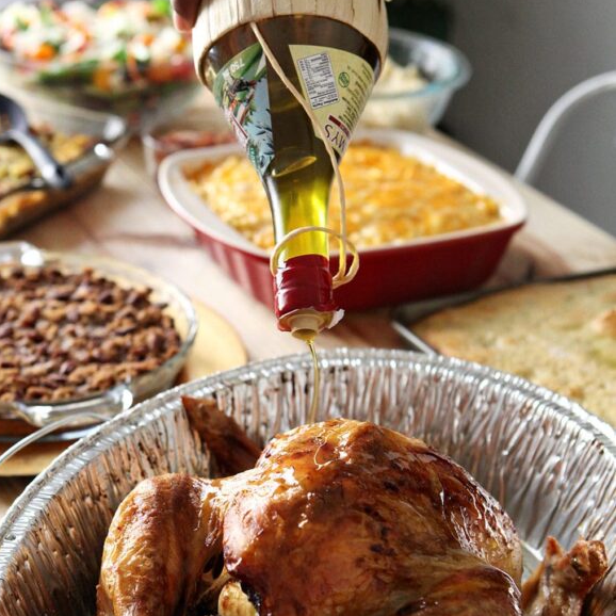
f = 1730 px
In this picture, how far from the camera is the clear glass bowl at (70, 82) (metres)? 1.95m
Which is nearest the camera out of the glass salad bowl at (85, 50) and the red casserole dish at (377, 263)? the red casserole dish
